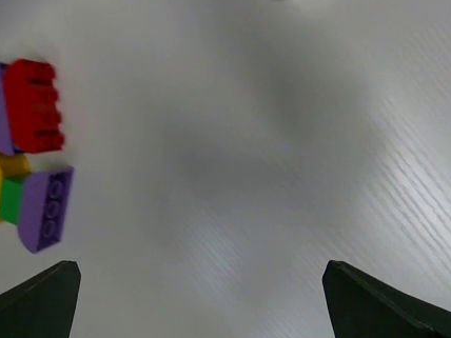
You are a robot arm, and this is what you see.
Dragging the purple brick seen at [46, 190] to the right in the image: away from the centre or toward the centre? Toward the centre
Fill the blank with left or right so the sentence is incorrect for the camera view: 'The gripper is not to the ___ of the purple brick seen at [46, 190].' Right
